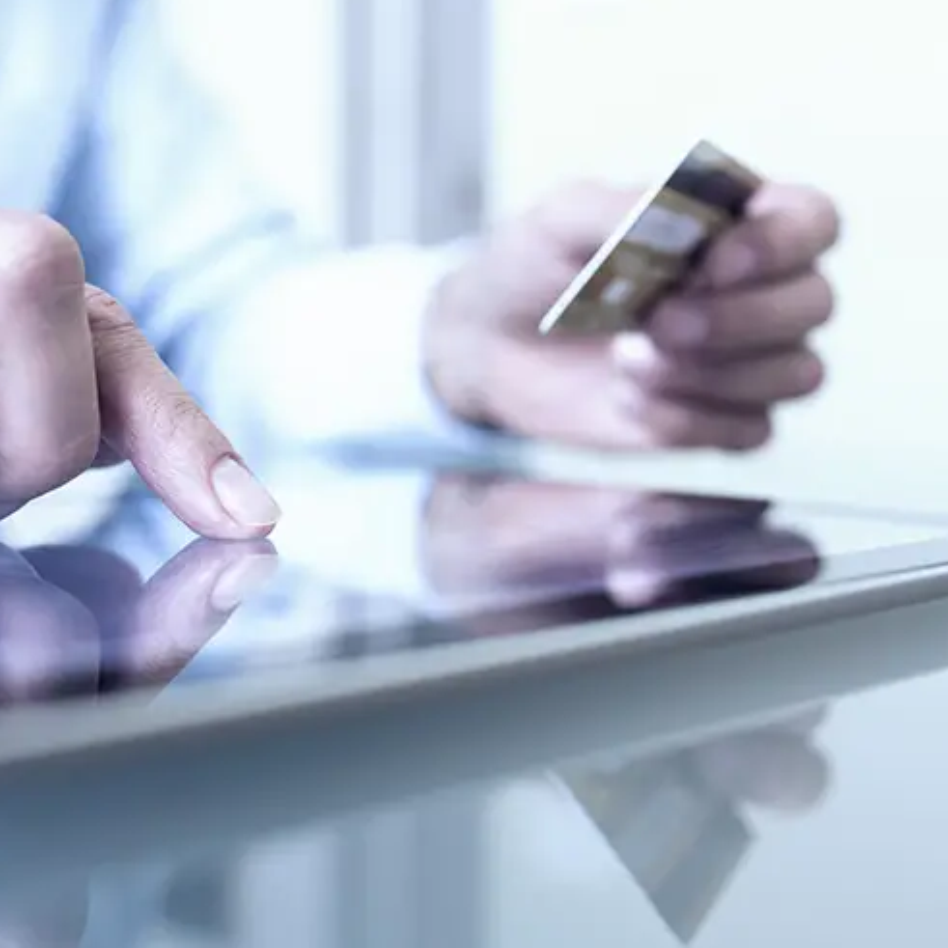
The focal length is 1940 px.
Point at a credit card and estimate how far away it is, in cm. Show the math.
Location: (655, 246)
Opposite edges: (545, 334), (740, 163)
Span in the image = sqrt((740 - 545)**2 + (334 - 163)**2) = 259 px
Physical span ~ 7.0 cm
Depth = focal length * physical span / span in the image = 1940 * 7.0 / 259 = 52.4 cm
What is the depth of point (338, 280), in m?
0.775
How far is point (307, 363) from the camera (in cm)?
76.6
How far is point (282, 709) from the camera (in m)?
0.256
